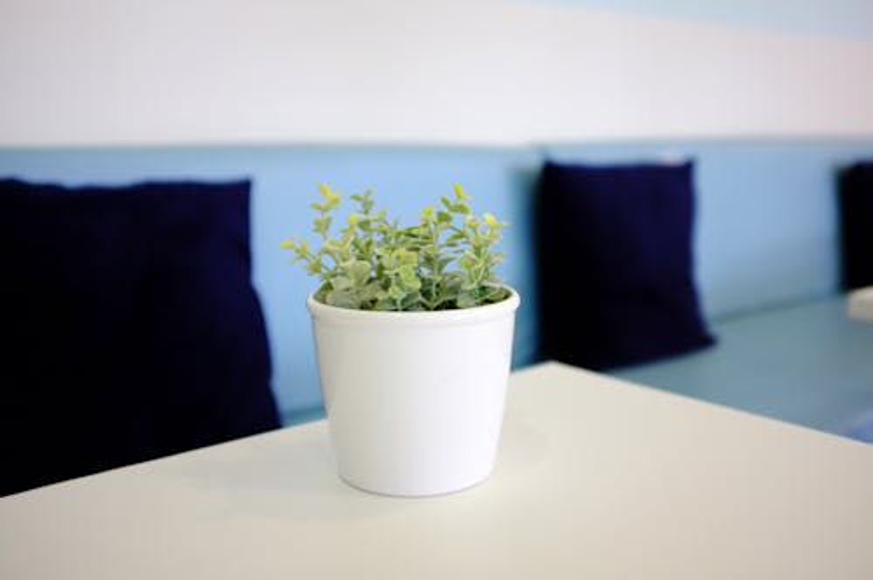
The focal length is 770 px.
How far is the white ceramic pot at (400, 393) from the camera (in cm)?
59.5
